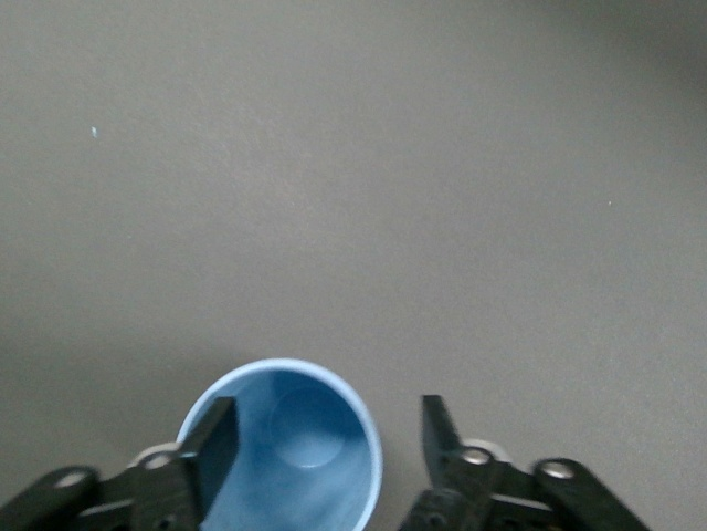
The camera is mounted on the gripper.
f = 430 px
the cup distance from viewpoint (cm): 24.0
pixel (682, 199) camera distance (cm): 29.0
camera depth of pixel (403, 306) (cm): 27.6
